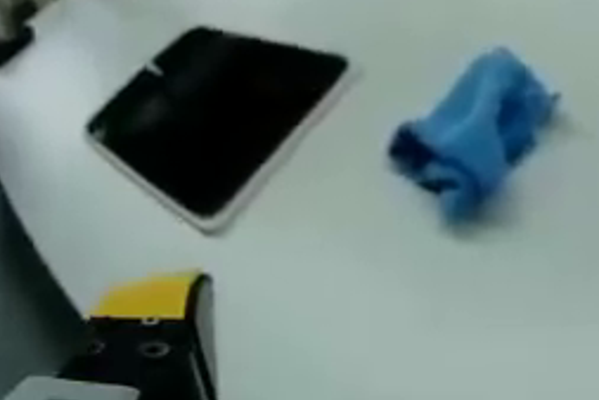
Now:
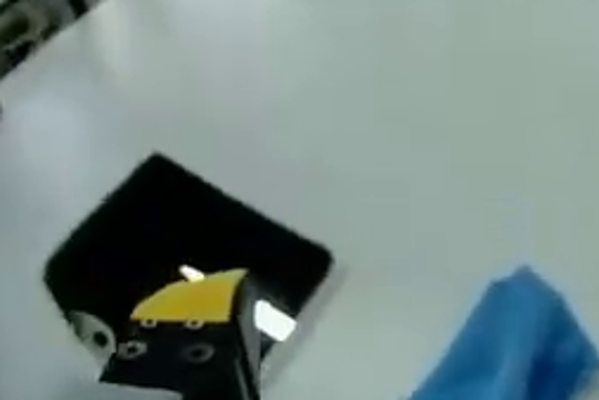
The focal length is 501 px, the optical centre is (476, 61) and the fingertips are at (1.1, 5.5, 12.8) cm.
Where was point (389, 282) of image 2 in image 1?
[393, 74]
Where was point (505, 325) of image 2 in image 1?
[482, 76]
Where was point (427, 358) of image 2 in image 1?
[424, 108]
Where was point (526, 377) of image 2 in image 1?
[497, 104]
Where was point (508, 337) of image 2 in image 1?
[483, 80]
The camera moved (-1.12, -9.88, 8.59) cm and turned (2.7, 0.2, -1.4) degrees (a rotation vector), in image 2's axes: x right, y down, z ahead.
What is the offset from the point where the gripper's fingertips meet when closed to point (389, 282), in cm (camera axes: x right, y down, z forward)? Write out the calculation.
In image 1: (393, 74)
Lens distortion: too large to triangulate
Depth: about 25.5 cm
Right of the camera: about -4.8 cm
Down from the camera: about 12.3 cm
Offset = (right, down, depth) - fingertips = (-4.8, 12.3, 25.5) - (1.1, 5.5, 12.8) = (-5.9, 6.8, 12.7) cm
Is that point where the fingertips would close? no
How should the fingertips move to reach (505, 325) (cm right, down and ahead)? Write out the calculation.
In image 1: (482, 76)
Lens distortion: too large to triangulate
Depth: about 21.1 cm
Right of the camera: about 1.4 cm
Down from the camera: about 12.4 cm
Offset = (right, down, depth) - fingertips = (1.4, 12.4, 21.1) - (1.1, 5.5, 12.8) = (0.3, 6.9, 8.3) cm
Is that point where the fingertips would close? no
